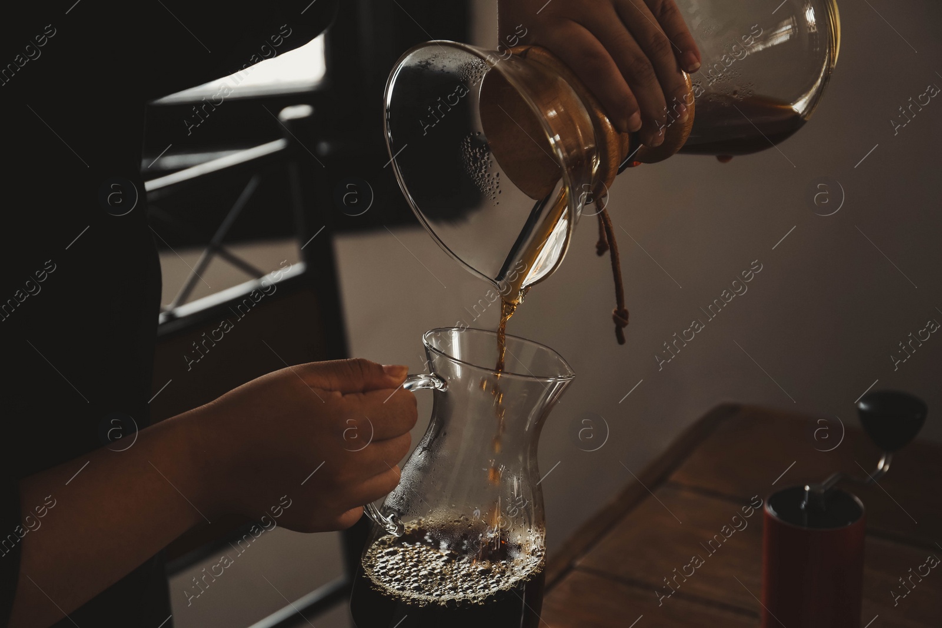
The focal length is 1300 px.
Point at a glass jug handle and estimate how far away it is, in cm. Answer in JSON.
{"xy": [408, 386], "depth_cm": 62.4}
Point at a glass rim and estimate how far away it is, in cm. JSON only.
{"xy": [535, 110], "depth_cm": 57.2}
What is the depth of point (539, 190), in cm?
62.9
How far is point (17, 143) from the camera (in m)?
0.636
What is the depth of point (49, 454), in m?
0.659
